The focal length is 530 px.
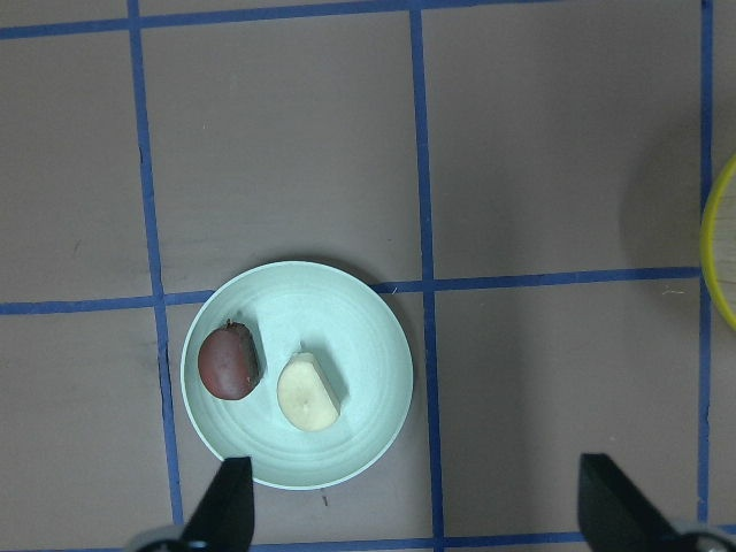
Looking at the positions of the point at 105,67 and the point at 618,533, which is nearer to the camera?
the point at 618,533

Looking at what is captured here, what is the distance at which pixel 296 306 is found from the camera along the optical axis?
1.565 ft

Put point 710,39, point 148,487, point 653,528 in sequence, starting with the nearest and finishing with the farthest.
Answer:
point 653,528 → point 710,39 → point 148,487

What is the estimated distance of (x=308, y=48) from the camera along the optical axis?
1.507ft

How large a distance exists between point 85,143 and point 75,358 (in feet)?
0.64

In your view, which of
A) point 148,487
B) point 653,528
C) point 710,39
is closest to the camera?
point 653,528

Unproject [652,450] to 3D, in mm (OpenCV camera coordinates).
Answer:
(254, 159, 481)

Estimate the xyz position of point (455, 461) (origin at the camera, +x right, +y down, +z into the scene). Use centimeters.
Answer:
(7.6, 17.1, 48.8)

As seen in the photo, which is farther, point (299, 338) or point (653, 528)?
point (299, 338)

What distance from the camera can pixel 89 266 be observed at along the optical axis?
481 mm

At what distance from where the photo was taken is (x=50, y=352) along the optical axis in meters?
0.49

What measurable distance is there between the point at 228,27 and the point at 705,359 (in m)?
0.51

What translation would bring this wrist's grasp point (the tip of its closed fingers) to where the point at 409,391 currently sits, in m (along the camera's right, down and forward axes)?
(0.020, 0.042, 0.296)

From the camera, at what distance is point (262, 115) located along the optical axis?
465mm

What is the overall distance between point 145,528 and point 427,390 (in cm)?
29.8

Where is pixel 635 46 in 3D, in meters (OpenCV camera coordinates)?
(0.224, -0.195, 0.452)

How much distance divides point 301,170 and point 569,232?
241 mm

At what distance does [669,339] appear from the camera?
47.1 cm

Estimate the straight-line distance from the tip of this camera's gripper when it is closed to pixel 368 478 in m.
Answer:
0.36

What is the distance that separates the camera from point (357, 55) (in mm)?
459

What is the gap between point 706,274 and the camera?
0.46m

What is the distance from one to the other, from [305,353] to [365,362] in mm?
55

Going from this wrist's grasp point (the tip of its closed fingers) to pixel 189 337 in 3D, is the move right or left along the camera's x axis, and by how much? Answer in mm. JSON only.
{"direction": "left", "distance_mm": 170}

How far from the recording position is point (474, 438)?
48.6cm

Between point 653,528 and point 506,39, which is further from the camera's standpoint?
point 506,39

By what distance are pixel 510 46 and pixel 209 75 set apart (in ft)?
0.85

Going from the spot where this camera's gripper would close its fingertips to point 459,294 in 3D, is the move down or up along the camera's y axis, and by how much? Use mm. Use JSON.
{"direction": "up", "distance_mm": 41}
